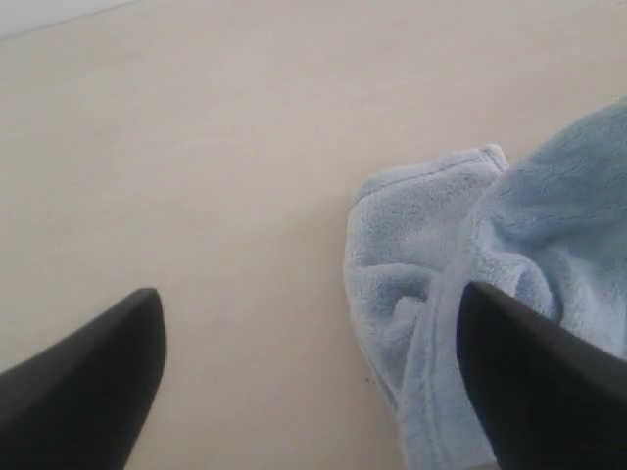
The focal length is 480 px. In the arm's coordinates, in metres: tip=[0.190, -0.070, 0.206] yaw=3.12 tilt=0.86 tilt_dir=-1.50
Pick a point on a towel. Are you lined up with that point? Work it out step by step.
Towel: at (414, 240)
Spot straight below the gripper: (348, 425)
Error right in the picture ≈ 0.051 m
Error up in the picture ≈ 0.115 m
Picture right, in the arm's axes = (cos(yaw), sin(yaw)) = (cos(3.12), sin(3.12)) = (-1.000, 0.022)
Picture up, in the arm's axes = (-sin(yaw), cos(yaw)) = (-0.022, -1.000)
Move = error right × picture right + error up × picture up = 0.051 × (-1.000, 0.022) + 0.115 × (-0.022, -1.000) = (-0.054, -0.114) m
Target = tip + move = (0.190, -0.070) + (-0.054, -0.114) = (0.136, -0.184) m
Distance to move = √((-0.054)² + (-0.114)²) = 0.126 m
Lined up (within 0.02 m)? 0.126 ≥ 0.02, so no
